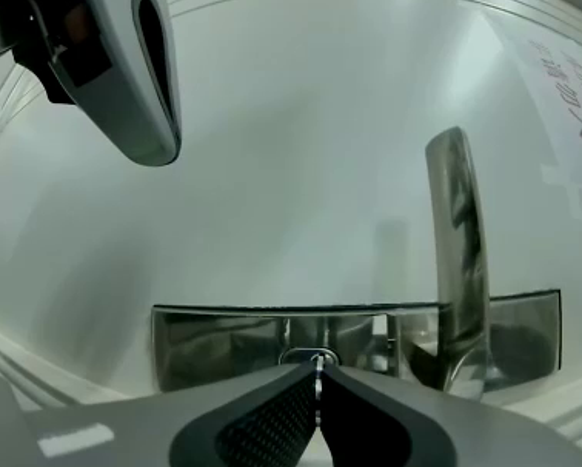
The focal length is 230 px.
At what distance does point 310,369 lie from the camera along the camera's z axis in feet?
0.304

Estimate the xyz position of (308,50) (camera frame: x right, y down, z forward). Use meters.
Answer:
(0.012, -0.193, 0.213)

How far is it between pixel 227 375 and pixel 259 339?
0.036 m

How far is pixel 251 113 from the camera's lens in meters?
0.203

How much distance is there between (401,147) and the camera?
6.58 inches

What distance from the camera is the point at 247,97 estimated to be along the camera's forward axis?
20.9 centimetres

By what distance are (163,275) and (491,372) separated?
0.254m

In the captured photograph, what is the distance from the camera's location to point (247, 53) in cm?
22.9

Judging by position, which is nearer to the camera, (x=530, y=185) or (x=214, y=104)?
(x=530, y=185)

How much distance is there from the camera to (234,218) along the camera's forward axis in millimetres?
179

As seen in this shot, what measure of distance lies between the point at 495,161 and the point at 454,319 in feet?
0.518

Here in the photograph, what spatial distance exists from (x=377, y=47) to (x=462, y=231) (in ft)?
0.747

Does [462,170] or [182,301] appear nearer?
[462,170]

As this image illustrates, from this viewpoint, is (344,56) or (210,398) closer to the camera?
(210,398)

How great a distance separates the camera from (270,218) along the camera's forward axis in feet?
0.569

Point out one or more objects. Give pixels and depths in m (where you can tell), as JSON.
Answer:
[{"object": "key", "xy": [317, 362]}, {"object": "plate", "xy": [210, 341], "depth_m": 0.153}]

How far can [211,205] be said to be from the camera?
18.6 cm

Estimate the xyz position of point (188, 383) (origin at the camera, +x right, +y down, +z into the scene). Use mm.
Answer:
(-80, 108, 150)
